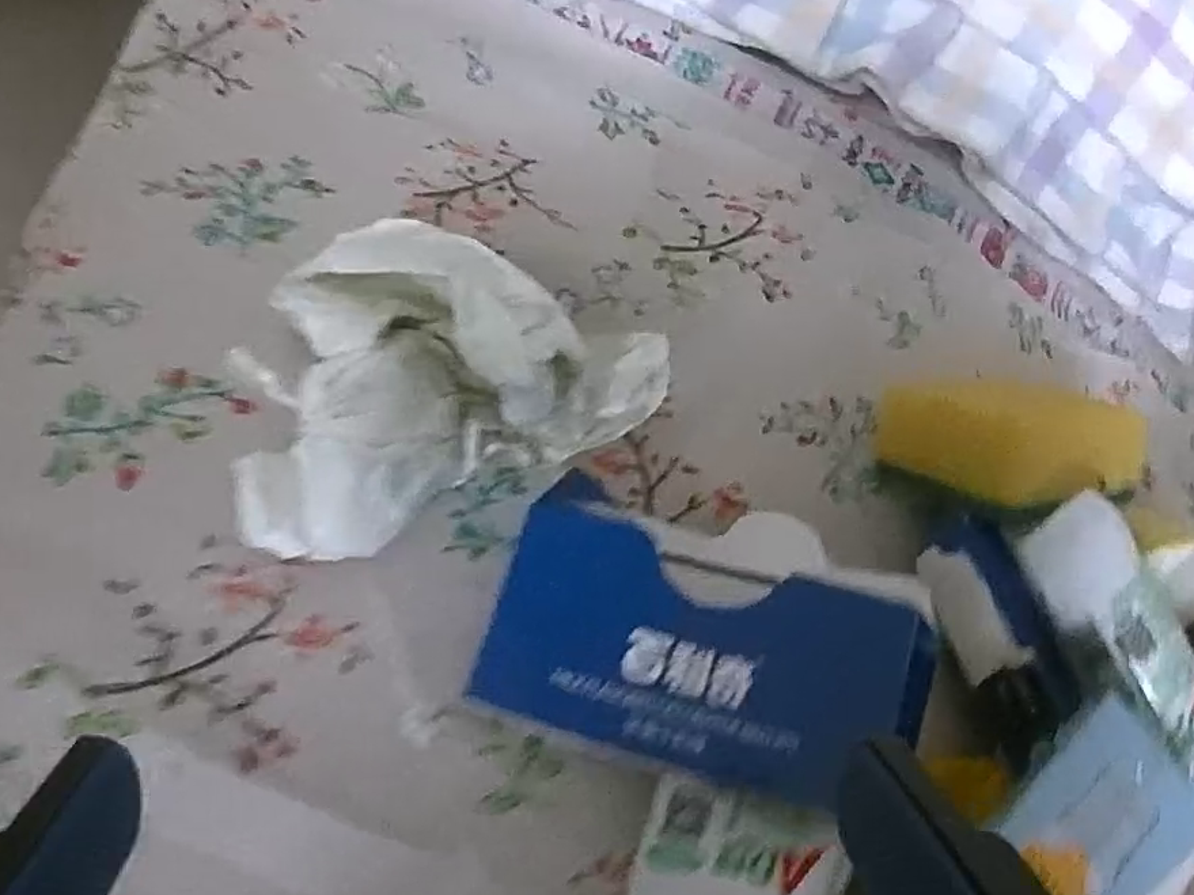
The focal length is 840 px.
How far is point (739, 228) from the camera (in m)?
0.275
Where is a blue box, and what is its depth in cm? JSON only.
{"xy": [685, 664], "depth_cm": 16.7}
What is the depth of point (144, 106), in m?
0.242
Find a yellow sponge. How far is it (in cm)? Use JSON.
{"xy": [1011, 440], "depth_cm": 19.9}
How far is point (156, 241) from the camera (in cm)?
21.7
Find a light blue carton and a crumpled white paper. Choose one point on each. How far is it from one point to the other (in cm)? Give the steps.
Light blue carton: at (1106, 814), depth ≈ 13.7 cm
Crumpled white paper: at (440, 379), depth ≈ 18.9 cm
Difference across the image ≈ 17.5 cm
Depth difference = 18.9 − 13.7 = 5.2 cm
Distance = √(difference across the image² + depth difference²) = √(17.5² + 5.2²) = 18.3 cm
